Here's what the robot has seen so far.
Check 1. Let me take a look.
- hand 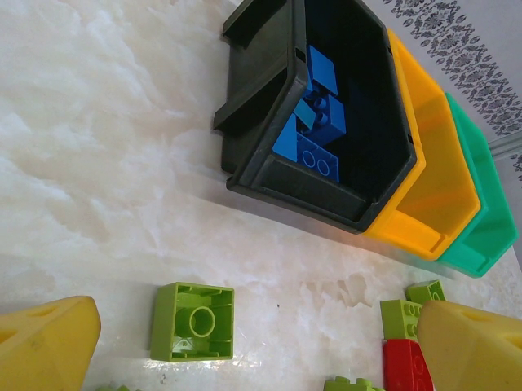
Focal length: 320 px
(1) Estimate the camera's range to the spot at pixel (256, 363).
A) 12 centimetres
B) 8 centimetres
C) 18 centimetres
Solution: C
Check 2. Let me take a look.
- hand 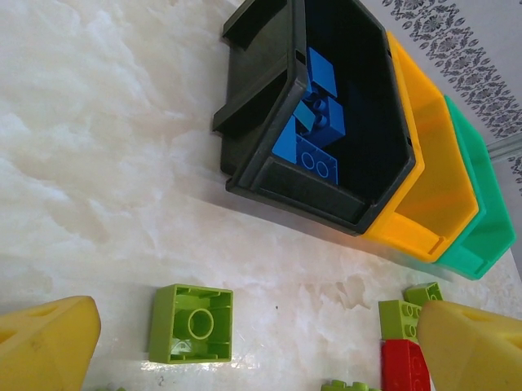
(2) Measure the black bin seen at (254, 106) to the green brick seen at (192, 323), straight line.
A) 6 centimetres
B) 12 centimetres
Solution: B
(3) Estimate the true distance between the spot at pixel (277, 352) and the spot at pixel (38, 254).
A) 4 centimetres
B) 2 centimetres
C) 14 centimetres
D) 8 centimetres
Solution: C
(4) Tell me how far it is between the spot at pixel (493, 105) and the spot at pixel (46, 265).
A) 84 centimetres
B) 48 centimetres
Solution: A
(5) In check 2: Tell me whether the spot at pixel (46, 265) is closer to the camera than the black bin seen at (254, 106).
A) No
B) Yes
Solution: B
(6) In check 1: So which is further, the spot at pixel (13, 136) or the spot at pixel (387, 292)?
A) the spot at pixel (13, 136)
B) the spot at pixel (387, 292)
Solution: B
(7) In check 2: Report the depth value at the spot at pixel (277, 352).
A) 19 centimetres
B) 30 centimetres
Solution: A
